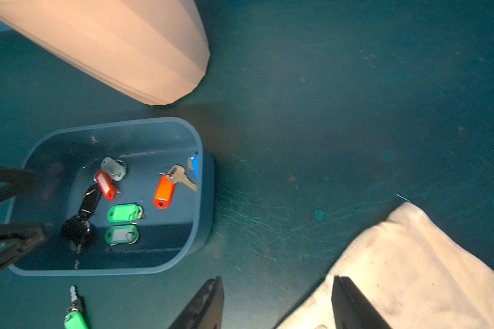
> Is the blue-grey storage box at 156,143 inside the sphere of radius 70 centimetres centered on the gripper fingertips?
yes
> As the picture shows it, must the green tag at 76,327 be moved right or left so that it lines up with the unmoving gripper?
right
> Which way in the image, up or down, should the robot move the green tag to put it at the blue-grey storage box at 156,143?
up
